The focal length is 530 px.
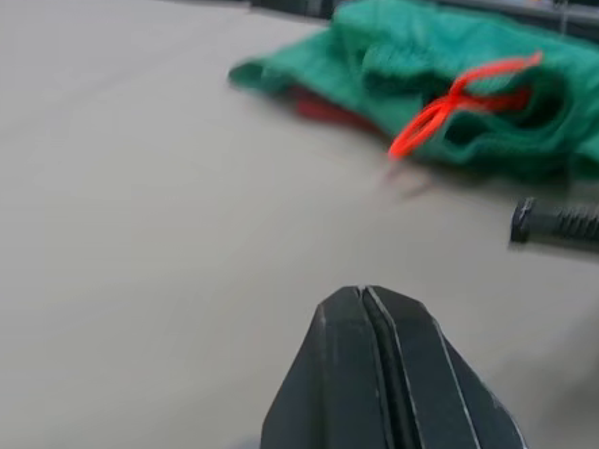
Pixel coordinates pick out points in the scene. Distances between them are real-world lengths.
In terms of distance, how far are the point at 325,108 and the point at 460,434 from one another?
0.35 metres

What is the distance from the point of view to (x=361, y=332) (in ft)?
0.24

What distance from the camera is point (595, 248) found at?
15.7 centimetres

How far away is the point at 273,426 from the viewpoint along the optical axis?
0.07m

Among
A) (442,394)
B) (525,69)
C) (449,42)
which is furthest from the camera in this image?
(449,42)

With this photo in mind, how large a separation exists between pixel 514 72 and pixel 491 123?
0.102 feet

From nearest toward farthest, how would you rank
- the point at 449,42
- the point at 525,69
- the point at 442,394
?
the point at 442,394
the point at 525,69
the point at 449,42

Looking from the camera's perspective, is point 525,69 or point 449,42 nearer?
point 525,69

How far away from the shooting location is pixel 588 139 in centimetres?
30.0

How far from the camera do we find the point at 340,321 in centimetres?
7.4

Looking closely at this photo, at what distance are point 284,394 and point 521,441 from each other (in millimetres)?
29

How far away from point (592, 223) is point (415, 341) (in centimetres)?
11.4

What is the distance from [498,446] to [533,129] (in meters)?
0.28

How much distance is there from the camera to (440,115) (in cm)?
31.0

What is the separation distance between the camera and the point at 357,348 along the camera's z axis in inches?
2.71

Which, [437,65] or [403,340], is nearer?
[403,340]

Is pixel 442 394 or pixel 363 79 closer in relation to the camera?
pixel 442 394

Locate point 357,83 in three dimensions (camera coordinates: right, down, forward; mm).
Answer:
(40, -96, 370)

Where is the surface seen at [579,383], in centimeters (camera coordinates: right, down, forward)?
(10.0, 5.7, 18.5)

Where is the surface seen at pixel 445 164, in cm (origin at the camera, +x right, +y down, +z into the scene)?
(9.5, -3.9, 35.0)

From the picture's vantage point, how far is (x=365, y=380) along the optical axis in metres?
0.06

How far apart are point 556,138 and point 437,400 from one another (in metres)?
0.27

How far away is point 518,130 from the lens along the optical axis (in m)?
0.31
